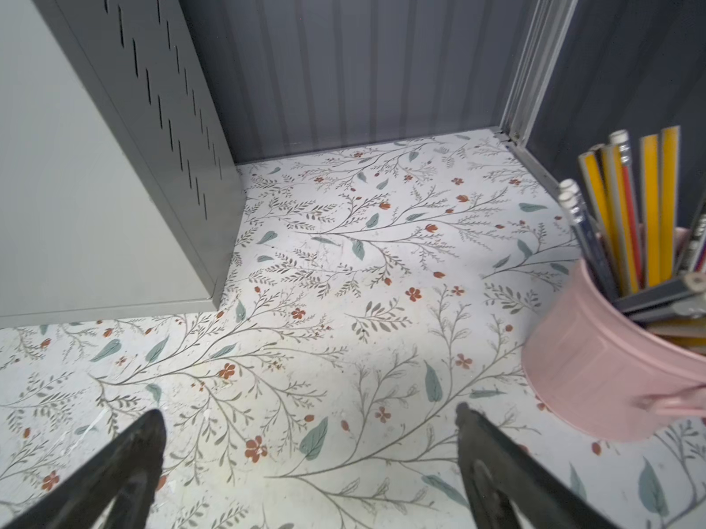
What's the range from the camera to the pink pencil cup near (620, 366), in centimetres? Roughly is fine.
Answer: ~20 centimeters
For this image, determine the depth of the spot at pixel (553, 243). Use centimetres. Roughly is fine.
Answer: ~38 centimeters
From the camera, how far is the spot at pixel (151, 240), in centimetres? Roughly is fine.
Answer: ~25 centimeters
Pick the nearer of the spot at pixel (112, 476) and the spot at pixel (199, 427).
Answer: the spot at pixel (112, 476)
